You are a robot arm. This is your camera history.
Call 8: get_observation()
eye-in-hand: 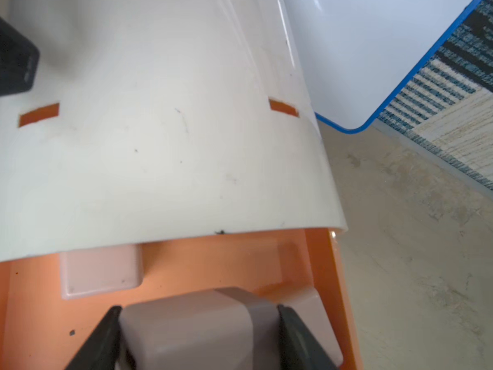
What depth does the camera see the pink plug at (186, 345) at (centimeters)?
8.0 centimetres.
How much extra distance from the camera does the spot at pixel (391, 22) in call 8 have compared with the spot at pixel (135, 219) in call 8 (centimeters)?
I'd say 17.5 centimetres.
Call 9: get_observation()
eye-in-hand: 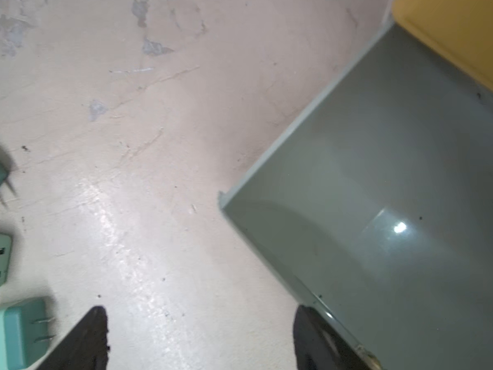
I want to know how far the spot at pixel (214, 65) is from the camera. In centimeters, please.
Its depth is about 22.6 centimetres.
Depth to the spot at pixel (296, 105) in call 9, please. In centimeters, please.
About 22.6 centimetres.
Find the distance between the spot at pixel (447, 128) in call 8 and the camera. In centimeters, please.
Around 48.9 centimetres.
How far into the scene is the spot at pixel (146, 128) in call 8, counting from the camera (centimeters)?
Roughly 11.2 centimetres from the viewpoint.
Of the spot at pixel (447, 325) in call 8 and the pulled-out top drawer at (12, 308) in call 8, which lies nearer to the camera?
The nearer one is the pulled-out top drawer at (12, 308) in call 8.
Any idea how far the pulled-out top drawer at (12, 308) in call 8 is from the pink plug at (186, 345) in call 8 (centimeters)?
Roughly 12.6 centimetres.
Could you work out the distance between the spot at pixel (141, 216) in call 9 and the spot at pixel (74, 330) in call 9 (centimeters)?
roughly 14.5 centimetres
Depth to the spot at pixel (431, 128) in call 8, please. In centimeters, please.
It's roughly 50.0 centimetres from the lens.
